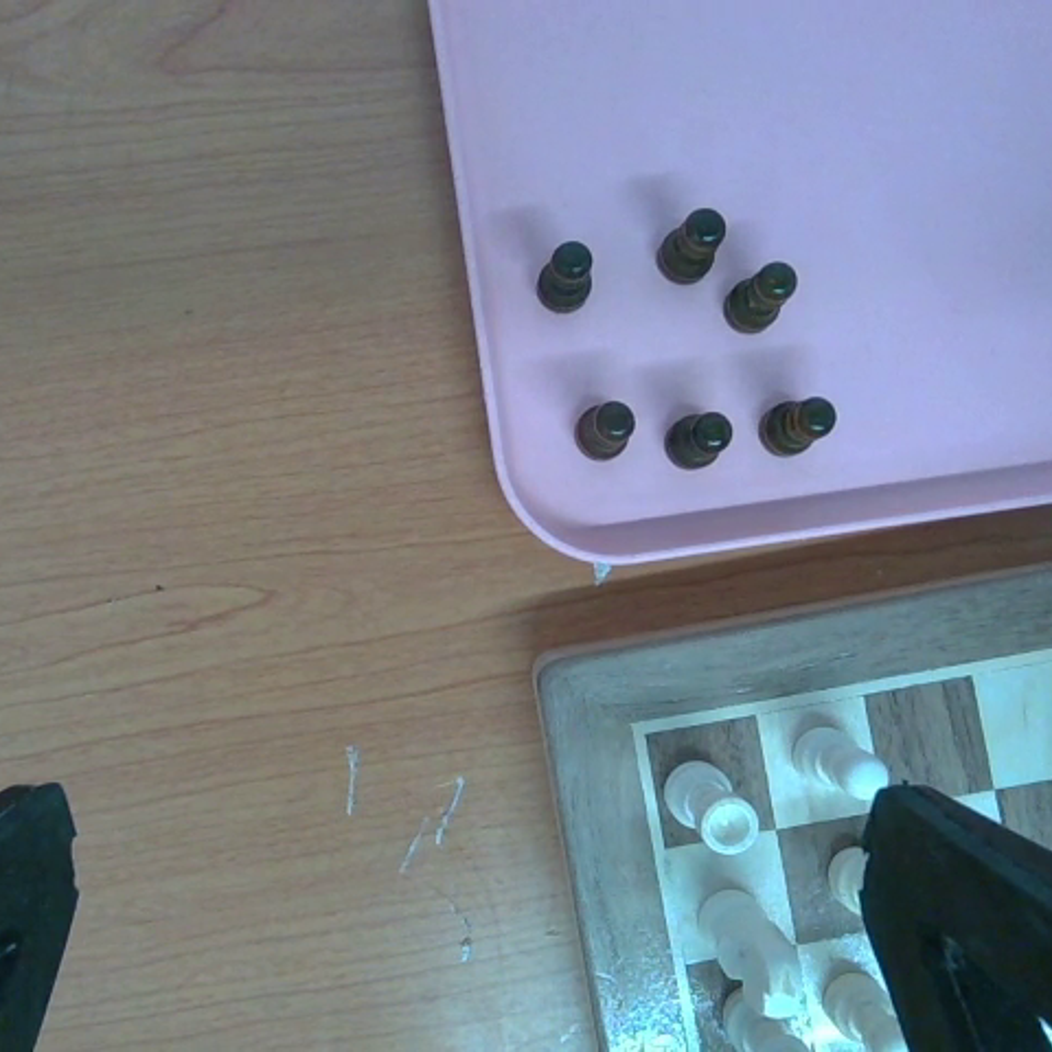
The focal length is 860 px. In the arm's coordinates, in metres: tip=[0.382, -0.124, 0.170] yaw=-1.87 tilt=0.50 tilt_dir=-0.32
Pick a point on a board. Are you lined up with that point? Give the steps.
Board: at (1013, 695)
Spot straight below the gripper: (462, 685)
Gap right in the picture ≈ 0.146 m
Gap up in the picture ≈ 0.000 m
Picture right, in the arm's axes = (cos(yaw), sin(yaw)) = (cos(-1.87), sin(-1.87)) = (-0.295, -0.956)
Picture up, in the arm's axes = (-sin(yaw), cos(yaw)) = (0.956, -0.295)
Move = gap right × picture right + gap up × picture up = 0.146 × (-0.295, -0.956) + 0.000 × (0.956, -0.295) = (-0.043, -0.140) m
Target = tip + move = (0.382, -0.124) + (-0.043, -0.140) = (0.339, -0.264) m
Distance to move = √((-0.043)² + (-0.140)²) = 0.146 m
Lined up (within 0.02 m)? 0.146 ≥ 0.02, so no
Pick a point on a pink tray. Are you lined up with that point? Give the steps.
Pink tray: at (956, 165)
Spot straight below the gripper: (462, 685)
Gap right in the picture ≈ 0.150 m
Gap up in the picture ≈ 0.156 m
Picture right, in the arm's axes = (cos(yaw), sin(yaw)) = (cos(-1.87), sin(-1.87)) = (-0.295, -0.956)
Picture up, in the arm's axes = (-sin(yaw), cos(yaw)) = (0.956, -0.295)
Move = gap right × picture right + gap up × picture up = 0.150 × (-0.295, -0.956) + 0.156 × (0.956, -0.295) = (0.105, -0.189) m
Target = tip + move = (0.382, -0.124) + (0.105, -0.189) = (0.487, -0.313) m
Distance to move = √(0.105² + (-0.189)²) = 0.216 m
Lined up (within 0.02 m)? 0.216 ≥ 0.02, so no
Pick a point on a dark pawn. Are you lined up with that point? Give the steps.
Dark pawn: at (757, 301)
Spot straight below the gripper: (462, 685)
Gap right in the picture ≈ 0.082 m
Gap up in the picture ≈ 0.108 m
Picture right, in the arm's axes = (cos(yaw), sin(yaw)) = (cos(-1.87), sin(-1.87)) = (-0.295, -0.956)
Picture up, in the arm's axes = (-sin(yaw), cos(yaw)) = (0.956, -0.295)
Move = gap right × picture right + gap up × picture up = 0.082 × (-0.295, -0.956) + 0.108 × (0.956, -0.295) = (0.079, -0.110) m
Target = tip + move = (0.382, -0.124) + (0.079, -0.110) = (0.461, -0.234) m
Distance to move = √(0.079² + (-0.110)²) = 0.135 m
Lined up (within 0.02 m)? 0.135 ≥ 0.02, so no
